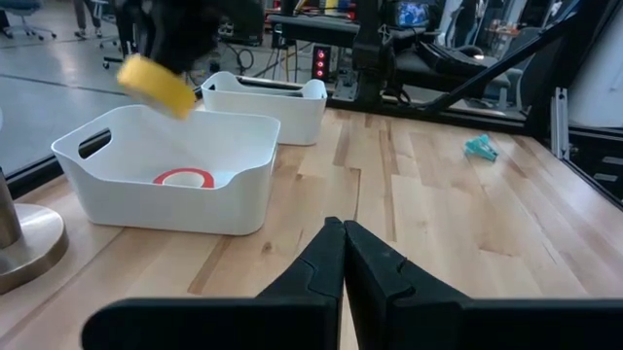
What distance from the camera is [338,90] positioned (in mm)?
713

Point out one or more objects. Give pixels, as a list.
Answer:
- red tape roll (183,179)

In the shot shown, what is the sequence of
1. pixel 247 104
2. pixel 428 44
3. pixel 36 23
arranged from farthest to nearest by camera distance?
pixel 36 23
pixel 428 44
pixel 247 104

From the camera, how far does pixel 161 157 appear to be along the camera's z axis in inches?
15.37

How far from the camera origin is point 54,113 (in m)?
2.250

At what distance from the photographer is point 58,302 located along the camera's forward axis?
22.9 centimetres

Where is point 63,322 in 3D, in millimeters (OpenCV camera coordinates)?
(-174, 100, 216)

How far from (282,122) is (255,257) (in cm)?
26.1

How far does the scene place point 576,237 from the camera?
14.26 inches

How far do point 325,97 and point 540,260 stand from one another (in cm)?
34.3

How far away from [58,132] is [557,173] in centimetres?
255.8

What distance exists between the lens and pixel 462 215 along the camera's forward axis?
381 millimetres

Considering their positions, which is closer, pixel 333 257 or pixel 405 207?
pixel 333 257

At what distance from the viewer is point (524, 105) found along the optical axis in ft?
2.310

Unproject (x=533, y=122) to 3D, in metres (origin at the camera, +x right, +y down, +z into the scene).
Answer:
(0.470, -0.118, 0.668)

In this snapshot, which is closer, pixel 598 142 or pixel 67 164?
pixel 67 164

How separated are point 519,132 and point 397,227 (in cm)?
50.3

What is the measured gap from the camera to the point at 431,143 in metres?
0.577
